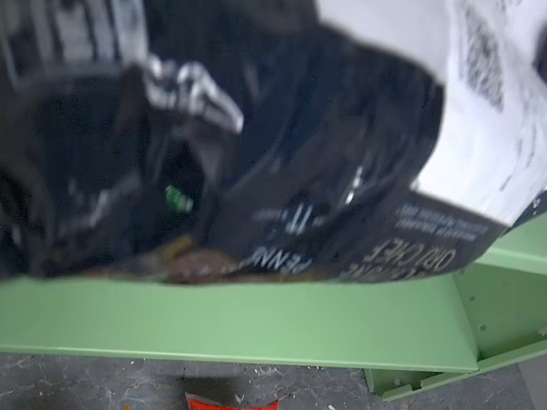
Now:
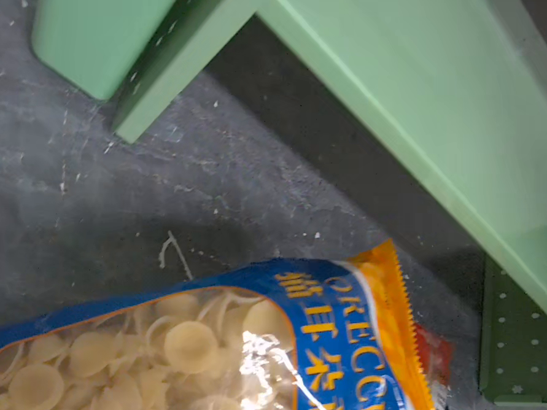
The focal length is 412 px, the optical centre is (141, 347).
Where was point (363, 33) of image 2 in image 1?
[23, 308]
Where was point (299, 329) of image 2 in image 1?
out of view
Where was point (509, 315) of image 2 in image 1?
hidden
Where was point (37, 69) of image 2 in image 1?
out of view
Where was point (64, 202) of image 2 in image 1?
out of view
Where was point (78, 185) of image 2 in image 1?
out of view
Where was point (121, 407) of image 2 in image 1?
out of view
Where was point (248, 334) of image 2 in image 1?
out of view
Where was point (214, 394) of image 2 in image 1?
out of view
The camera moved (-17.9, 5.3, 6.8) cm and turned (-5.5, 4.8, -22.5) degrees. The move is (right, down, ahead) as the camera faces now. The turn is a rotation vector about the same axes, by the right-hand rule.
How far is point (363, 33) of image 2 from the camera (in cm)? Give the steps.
Match in image 1: (23, 308)
Lens distortion: small, but non-square pixels can throw off triangulation
Estimated depth ≈ 18.7 cm
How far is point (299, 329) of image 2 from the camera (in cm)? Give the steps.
Match in image 1: out of view, so can't triangulate
Estimated depth ≈ 16.1 cm
